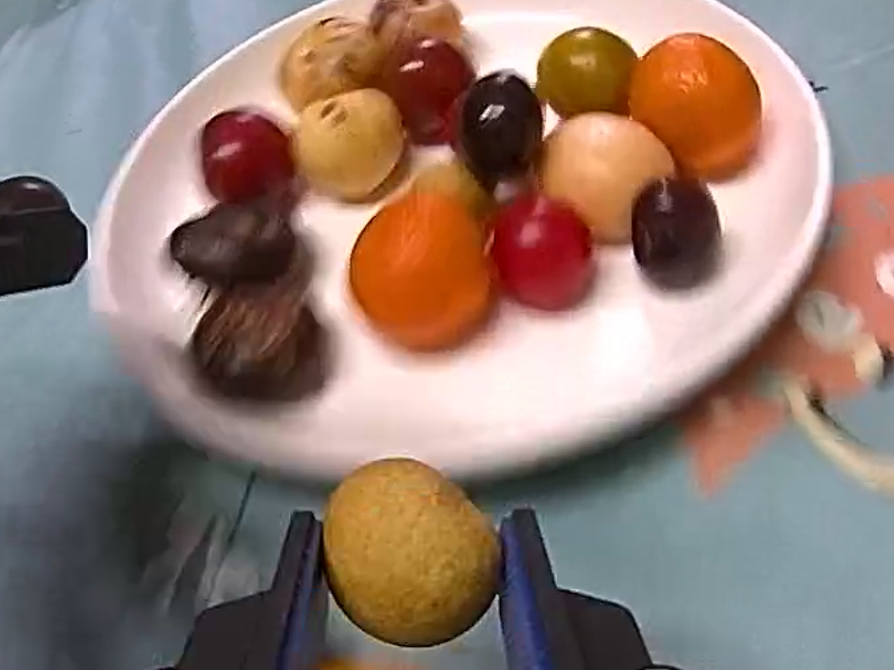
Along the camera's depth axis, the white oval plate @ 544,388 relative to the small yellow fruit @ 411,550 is farther.
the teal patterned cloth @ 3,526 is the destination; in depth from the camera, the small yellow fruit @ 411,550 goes farther
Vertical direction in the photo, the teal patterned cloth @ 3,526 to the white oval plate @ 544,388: up.
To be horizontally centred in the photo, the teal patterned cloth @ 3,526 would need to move right.
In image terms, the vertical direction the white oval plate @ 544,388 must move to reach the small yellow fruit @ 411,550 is down.
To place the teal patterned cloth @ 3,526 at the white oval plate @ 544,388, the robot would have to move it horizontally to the right in the image.
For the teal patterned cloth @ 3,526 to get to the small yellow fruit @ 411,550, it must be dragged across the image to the right.
